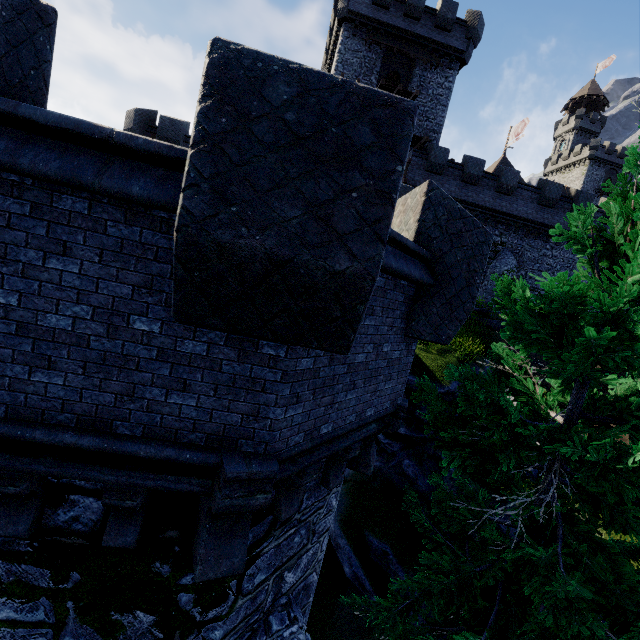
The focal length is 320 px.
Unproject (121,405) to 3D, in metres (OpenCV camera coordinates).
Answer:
(-1.75, 0.75, 2.82)

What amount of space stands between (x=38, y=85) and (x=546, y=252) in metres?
32.8

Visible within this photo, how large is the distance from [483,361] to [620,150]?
68292 mm

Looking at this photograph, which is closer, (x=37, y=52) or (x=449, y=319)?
(x=37, y=52)

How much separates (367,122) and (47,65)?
293 cm

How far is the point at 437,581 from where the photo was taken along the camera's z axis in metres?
4.57

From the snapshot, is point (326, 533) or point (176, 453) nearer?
point (176, 453)

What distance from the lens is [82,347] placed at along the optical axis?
8.89 feet

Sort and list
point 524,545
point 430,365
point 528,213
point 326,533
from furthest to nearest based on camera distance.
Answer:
point 528,213 → point 430,365 → point 326,533 → point 524,545

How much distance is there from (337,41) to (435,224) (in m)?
30.3

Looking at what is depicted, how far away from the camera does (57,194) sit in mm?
2520

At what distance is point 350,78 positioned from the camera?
25047mm

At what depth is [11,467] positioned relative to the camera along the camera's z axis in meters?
2.79

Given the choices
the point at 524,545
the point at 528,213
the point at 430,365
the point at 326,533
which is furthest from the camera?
the point at 528,213

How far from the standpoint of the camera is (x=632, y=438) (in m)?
4.73

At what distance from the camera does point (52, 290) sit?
262cm

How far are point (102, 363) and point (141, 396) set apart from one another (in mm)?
427

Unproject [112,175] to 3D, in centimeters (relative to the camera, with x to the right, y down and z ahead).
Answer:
(-158, -110, 243)

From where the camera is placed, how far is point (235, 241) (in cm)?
206

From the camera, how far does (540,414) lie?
5.16 metres

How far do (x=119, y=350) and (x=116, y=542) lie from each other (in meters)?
2.07

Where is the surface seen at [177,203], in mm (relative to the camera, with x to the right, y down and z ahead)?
(-1098, -897, 2465)

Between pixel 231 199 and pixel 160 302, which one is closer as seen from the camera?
pixel 231 199
